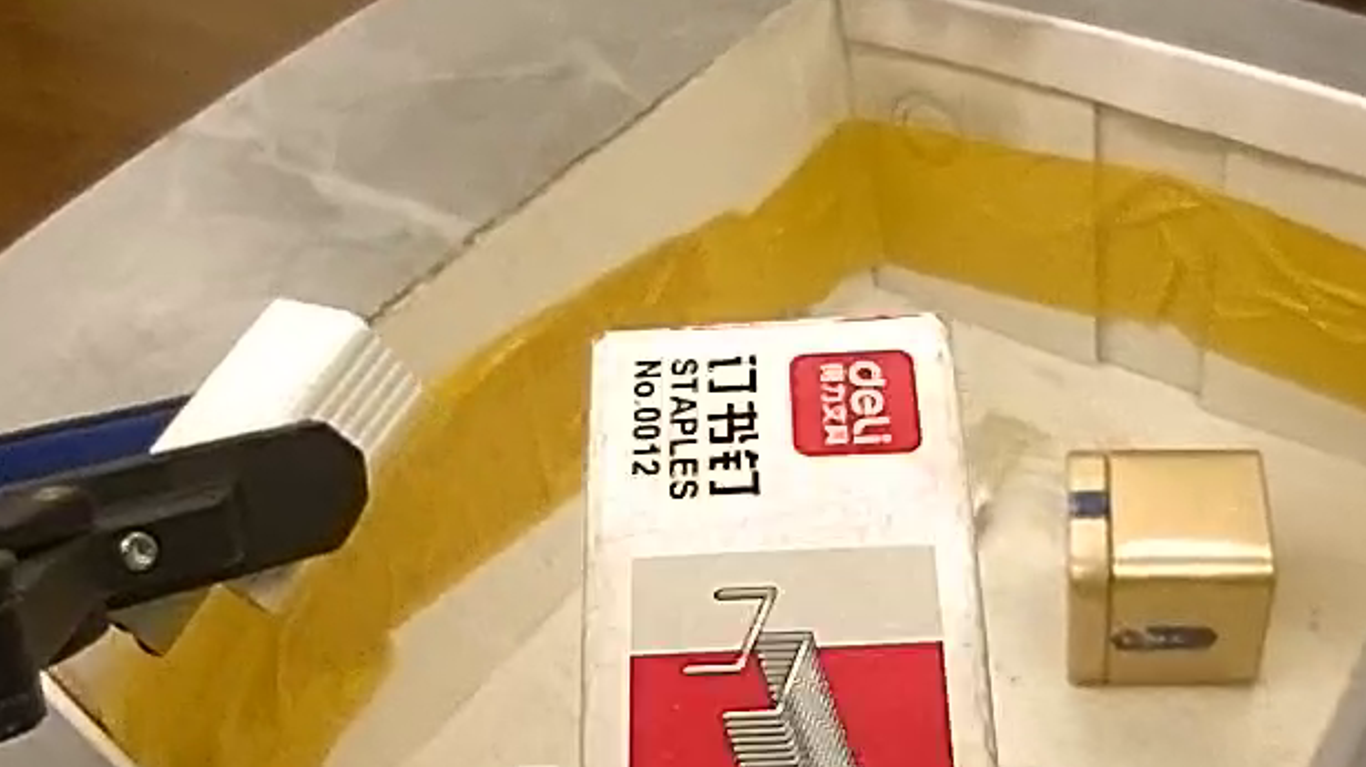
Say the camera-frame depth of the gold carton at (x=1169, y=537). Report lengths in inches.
The gold carton at (x=1169, y=537) sits about 13.0 in away.
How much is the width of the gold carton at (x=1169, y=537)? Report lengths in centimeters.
Probably around 5.2 cm.
